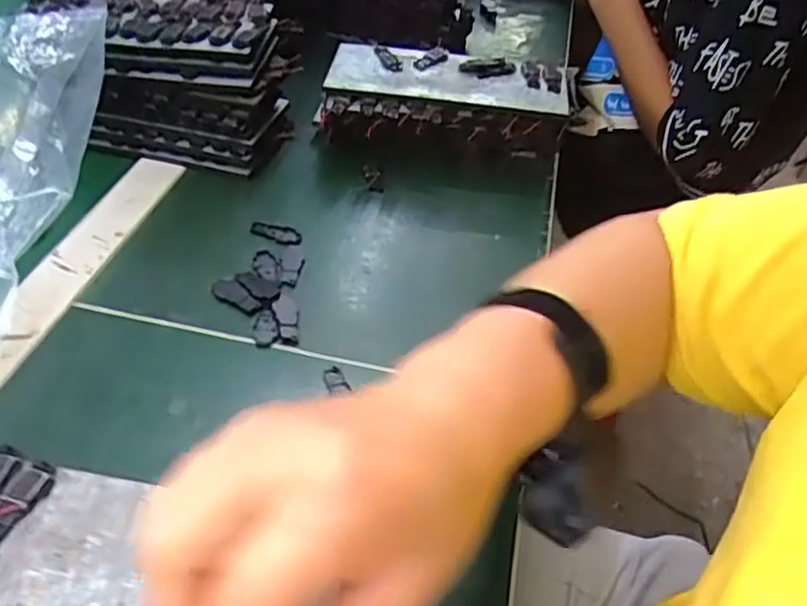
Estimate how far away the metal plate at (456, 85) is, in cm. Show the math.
Edges: (329, 66), (566, 91)
Actual size ≈ 19.7 cm
Size in pixels = √((566 − 329)² + (91 − 66)²) = 238 px
Focal length ≈ 670 px
Distance = focal length × actual size ÷ size in pixels = 670 × 19.7 ÷ 238 = 55.5 cm
